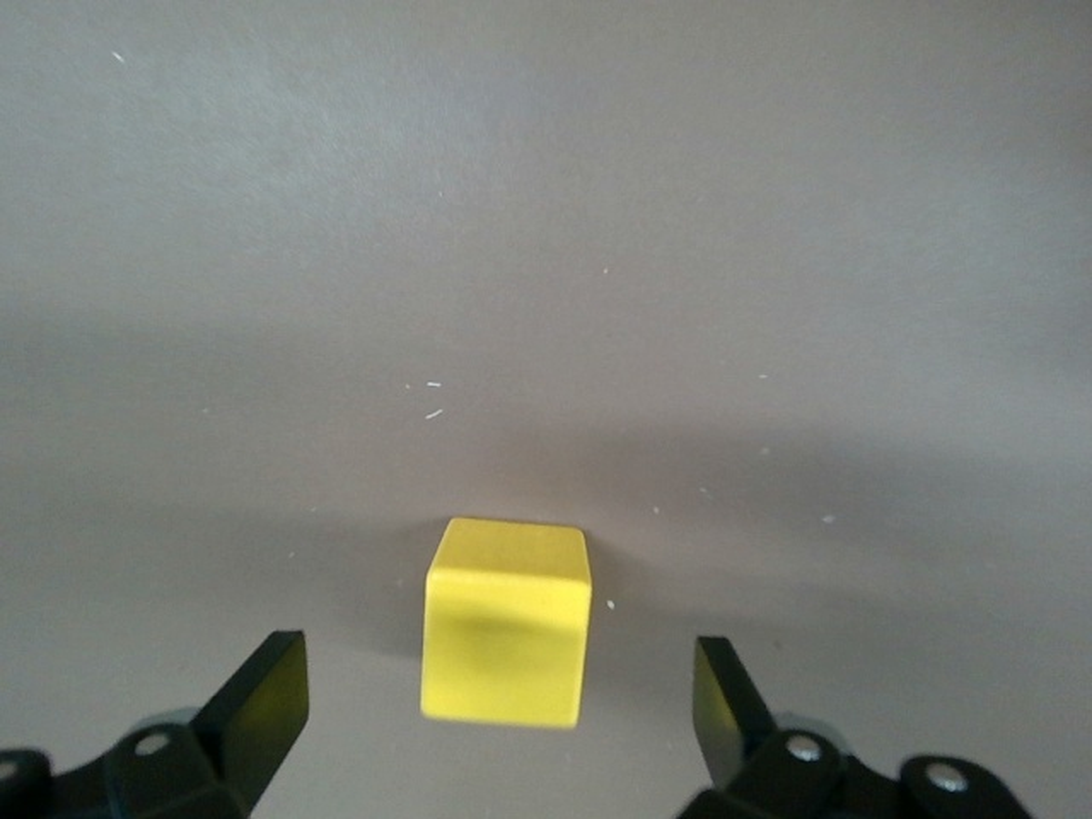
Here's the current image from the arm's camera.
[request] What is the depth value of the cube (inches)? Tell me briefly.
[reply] Estimated at 7.8in.
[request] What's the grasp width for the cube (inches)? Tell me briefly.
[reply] Best guess: 1.9in.
